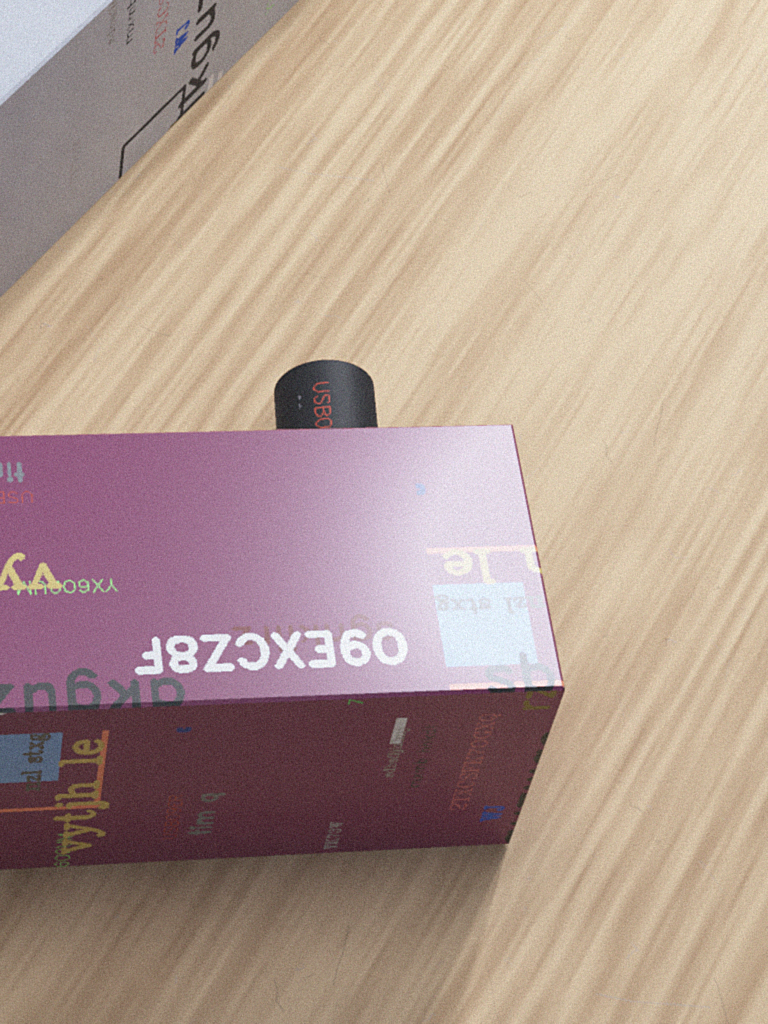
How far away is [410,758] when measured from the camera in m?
0.644

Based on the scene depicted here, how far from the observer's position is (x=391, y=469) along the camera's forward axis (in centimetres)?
65.5

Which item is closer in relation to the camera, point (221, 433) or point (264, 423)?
point (221, 433)

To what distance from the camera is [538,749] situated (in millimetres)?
648

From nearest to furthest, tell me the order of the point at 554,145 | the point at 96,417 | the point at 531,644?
the point at 531,644
the point at 96,417
the point at 554,145

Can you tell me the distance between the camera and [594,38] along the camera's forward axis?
0.847 meters

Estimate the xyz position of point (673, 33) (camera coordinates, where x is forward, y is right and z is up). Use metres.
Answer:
(0.853, 0.086, 0.142)

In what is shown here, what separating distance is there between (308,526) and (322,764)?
53 millimetres

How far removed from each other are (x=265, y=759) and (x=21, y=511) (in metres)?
0.077

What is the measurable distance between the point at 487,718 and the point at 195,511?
0.261 feet

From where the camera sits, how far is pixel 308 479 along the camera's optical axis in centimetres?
65.0

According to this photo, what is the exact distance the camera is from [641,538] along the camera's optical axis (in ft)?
2.438

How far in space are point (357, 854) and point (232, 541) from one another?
0.292ft

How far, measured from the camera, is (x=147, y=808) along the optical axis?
25.46 inches

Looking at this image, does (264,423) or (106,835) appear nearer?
(106,835)

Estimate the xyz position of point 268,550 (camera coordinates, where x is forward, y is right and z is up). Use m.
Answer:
(0.637, -0.026, -0.009)

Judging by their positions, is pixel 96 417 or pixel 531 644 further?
pixel 96 417

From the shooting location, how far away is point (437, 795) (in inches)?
25.97

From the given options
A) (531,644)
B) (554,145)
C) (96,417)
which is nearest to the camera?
(531,644)

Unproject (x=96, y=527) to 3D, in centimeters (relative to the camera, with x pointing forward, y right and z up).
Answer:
(63.4, -6.4, -0.3)

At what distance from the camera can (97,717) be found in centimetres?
61.1

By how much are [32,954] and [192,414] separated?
6.31 inches
